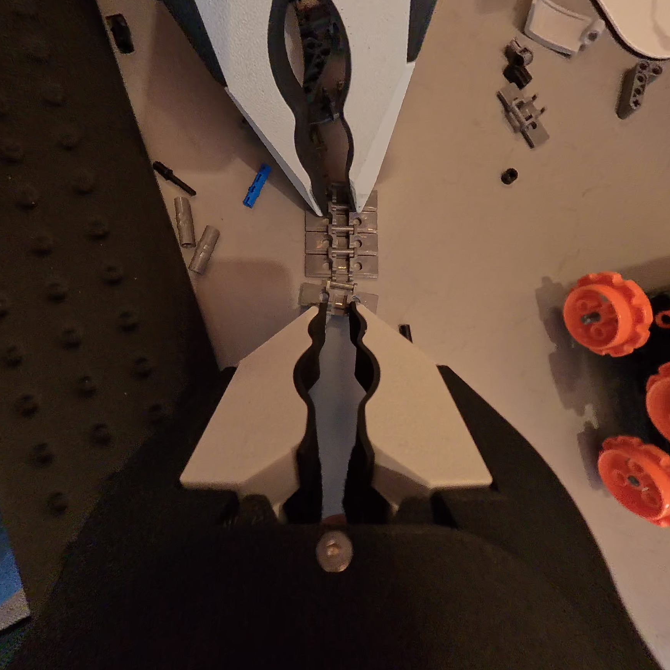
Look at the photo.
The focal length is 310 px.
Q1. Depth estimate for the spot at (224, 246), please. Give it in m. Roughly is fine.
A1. about 0.16 m

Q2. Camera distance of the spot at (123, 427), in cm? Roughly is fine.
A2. about 13 cm

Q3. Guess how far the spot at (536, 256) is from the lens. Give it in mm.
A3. about 173 mm

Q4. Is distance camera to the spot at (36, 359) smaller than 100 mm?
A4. no

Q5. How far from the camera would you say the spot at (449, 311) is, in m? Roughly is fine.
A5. about 0.17 m

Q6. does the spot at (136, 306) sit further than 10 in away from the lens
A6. no

